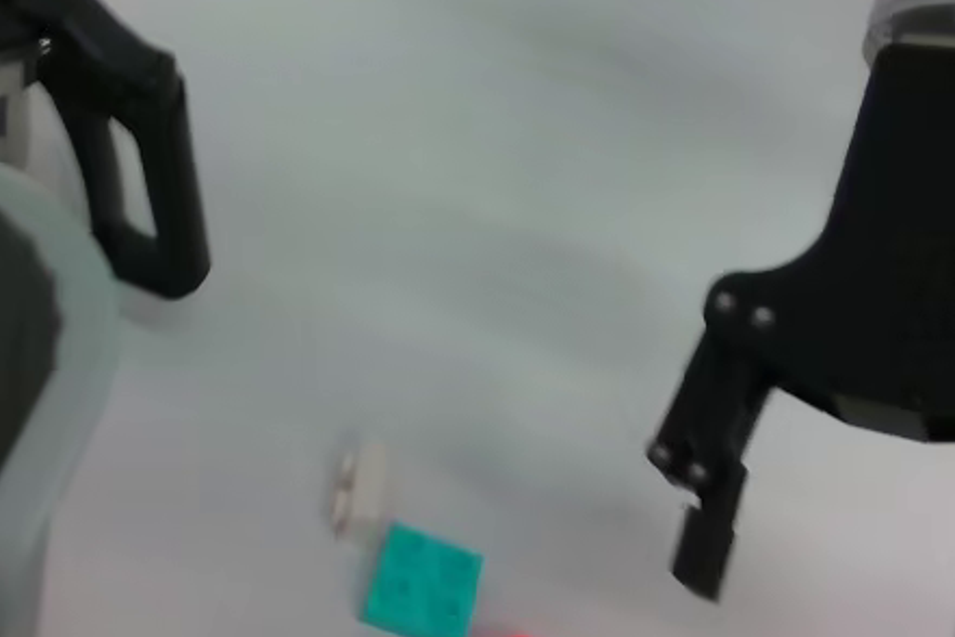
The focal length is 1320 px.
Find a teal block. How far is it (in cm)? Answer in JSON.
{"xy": [421, 596], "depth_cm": 39.4}
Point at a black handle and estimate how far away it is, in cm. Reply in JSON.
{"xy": [100, 72], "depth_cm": 39.0}
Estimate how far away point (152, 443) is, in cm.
42.9
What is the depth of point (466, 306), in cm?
49.4
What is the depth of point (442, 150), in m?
0.554
